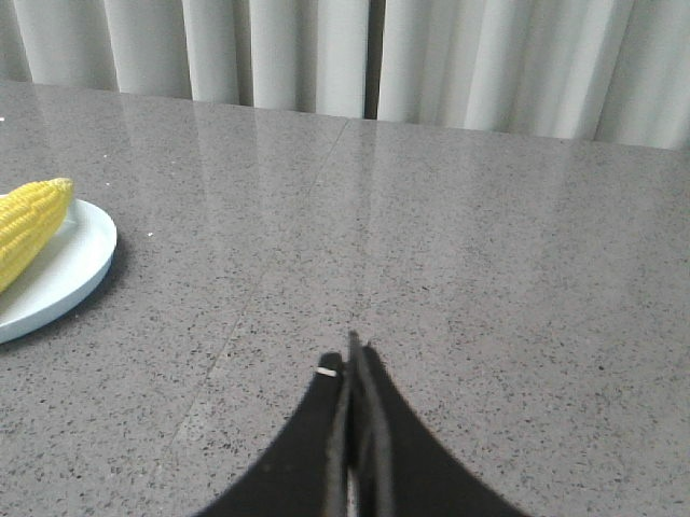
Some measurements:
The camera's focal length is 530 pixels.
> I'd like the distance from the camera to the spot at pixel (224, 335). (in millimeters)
It's about 348 millimeters away.
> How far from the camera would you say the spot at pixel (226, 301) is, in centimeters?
37.9 centimeters or so.
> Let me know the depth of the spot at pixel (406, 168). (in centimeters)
I'd say 58.7 centimeters.
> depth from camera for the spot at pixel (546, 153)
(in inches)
Estimated at 25.1 inches.
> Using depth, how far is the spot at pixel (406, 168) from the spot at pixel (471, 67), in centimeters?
Close to 18.6 centimeters.
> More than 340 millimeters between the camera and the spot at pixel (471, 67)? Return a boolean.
true
